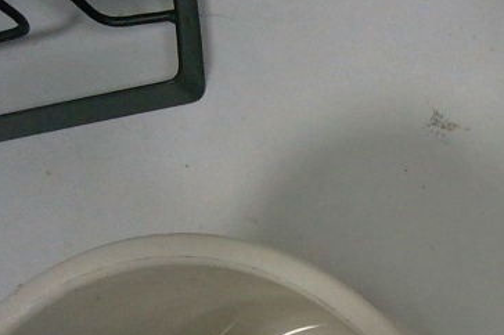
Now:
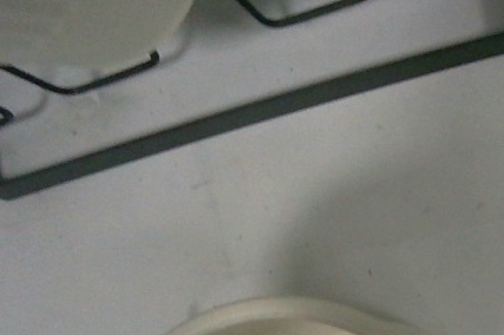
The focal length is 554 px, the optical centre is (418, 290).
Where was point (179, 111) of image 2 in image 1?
out of view
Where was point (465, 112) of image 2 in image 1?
[141, 171]
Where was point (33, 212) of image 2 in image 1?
out of view
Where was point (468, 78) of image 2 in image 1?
[149, 134]
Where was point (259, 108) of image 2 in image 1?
out of view
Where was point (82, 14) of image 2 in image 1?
out of view
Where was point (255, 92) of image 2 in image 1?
out of view
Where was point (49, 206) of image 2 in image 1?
out of view
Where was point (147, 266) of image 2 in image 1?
out of view
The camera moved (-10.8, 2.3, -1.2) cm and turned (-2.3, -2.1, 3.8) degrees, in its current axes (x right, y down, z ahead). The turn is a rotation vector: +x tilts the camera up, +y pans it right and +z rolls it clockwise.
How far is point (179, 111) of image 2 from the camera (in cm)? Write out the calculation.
In image 1: out of view, so can't triangulate
Estimated depth ≈ 21.5 cm
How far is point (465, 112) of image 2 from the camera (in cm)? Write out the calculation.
In image 1: (141, 171)
Lens distortion: small
Corrected for the turn = (141, 171) rotated by (2.3, 2.1, -3.8) degrees = (156, 168)
Disparity in x = 156 - 465 = -309 px
Pixels from centre = 156 - 418 = -262 px
Depth = (focal length · move right - pixels from centre · move ahead) / disparity = (554 · (-10.8) - (-262) · (-1.2)) / (-309) = (-5983.2 - 314.4) / (-309) = -6297.6 / (-309) = 20.4 cm
